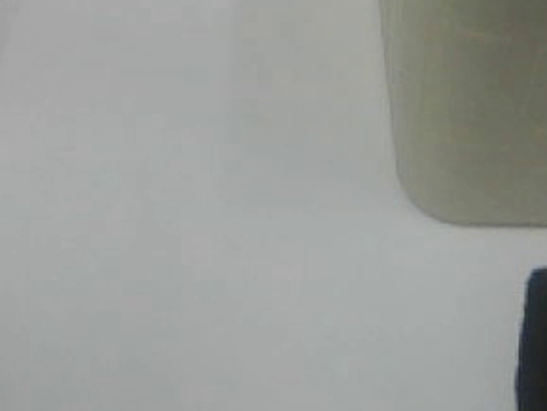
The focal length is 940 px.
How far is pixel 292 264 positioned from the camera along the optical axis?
0.46m

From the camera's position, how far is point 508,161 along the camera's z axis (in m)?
0.43

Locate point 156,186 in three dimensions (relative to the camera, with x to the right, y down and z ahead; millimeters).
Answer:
(-61, -10, 488)

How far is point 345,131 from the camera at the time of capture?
1.678 feet

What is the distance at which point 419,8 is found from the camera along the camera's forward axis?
379 millimetres

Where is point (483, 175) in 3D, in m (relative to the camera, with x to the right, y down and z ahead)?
(0.095, -0.014, 0.435)

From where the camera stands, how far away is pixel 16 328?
439mm

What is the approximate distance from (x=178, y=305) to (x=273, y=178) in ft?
0.28

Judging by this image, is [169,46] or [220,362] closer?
[220,362]

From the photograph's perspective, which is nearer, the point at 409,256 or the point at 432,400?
the point at 432,400

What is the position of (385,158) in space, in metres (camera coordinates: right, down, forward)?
(0.059, -0.025, 0.501)

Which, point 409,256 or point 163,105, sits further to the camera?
point 163,105

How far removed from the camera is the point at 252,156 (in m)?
0.50

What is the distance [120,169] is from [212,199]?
0.174ft

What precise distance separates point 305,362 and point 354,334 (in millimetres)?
26

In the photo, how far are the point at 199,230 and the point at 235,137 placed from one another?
63 millimetres

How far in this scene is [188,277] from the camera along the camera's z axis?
45.6 centimetres

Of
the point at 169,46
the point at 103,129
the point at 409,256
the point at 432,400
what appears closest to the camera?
the point at 432,400

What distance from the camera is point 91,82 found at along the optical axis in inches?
20.98

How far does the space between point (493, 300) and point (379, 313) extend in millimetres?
53

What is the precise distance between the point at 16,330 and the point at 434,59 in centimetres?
22.3

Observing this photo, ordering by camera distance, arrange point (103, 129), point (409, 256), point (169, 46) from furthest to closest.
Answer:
point (169, 46) → point (103, 129) → point (409, 256)

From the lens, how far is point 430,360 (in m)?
0.43
